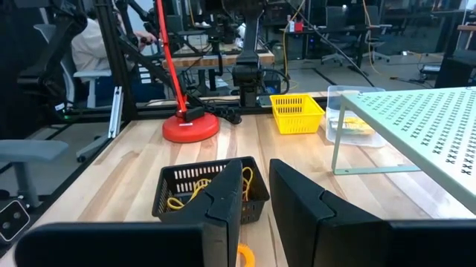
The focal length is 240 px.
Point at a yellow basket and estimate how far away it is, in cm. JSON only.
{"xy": [303, 107], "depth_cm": 69.2}
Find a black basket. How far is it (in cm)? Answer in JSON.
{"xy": [179, 176], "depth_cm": 40.5}
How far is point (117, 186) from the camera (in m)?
0.447
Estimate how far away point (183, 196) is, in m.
0.409
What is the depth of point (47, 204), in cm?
40.7
